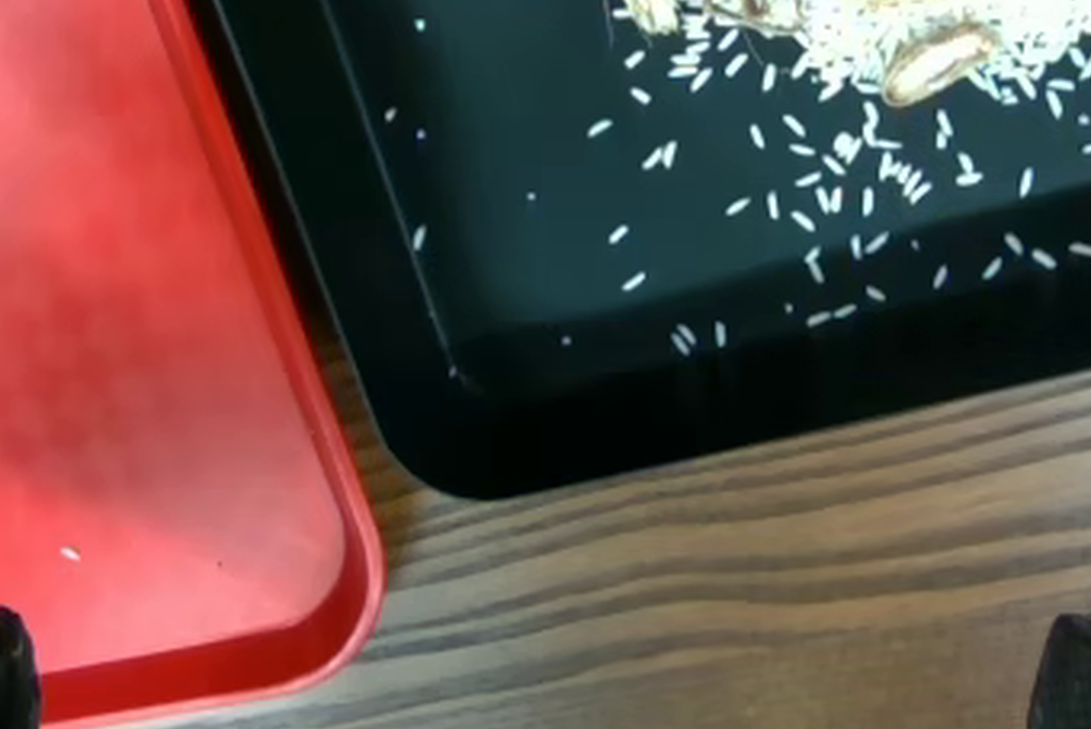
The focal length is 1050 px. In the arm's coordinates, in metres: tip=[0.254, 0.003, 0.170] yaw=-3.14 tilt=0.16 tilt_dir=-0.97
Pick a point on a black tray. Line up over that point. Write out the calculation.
Black tray: at (531, 380)
Where the gripper would land: (600, 214)
Error right in the image ≈ -0.017 m
Error up in the image ≈ -0.046 m
Image right, in the arm's axes = (cos(yaw), sin(yaw)) = (cos(-3.14), sin(-3.14)) = (-1.000, -0.002)
Image up, in the arm's axes = (-sin(yaw), cos(yaw)) = (0.002, -1.000)
Move = error right · image right + error up · image up = -0.017 · (-1.000, -0.002) + (-0.046) · (0.002, -1.000) = (0.017, 0.046) m
Target = tip + move = (0.254, 0.003) + (0.017, 0.046) = (0.271, 0.049) m
Distance to move = √(0.017² + 0.046²) = 0.049 m
Already lined up (within 0.02 m)? 0.049 ≥ 0.02, so no
